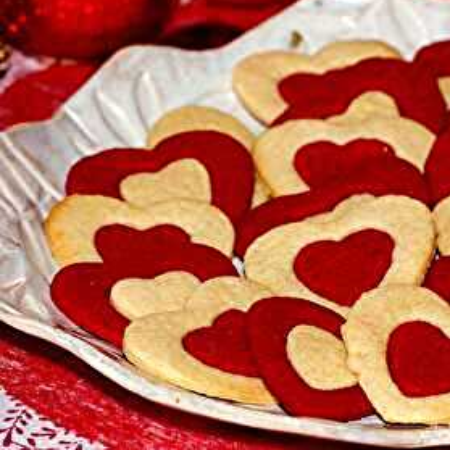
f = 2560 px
Along its longest axis, the red heart-shaped cookie at x=333, y=194 measures 70mm.
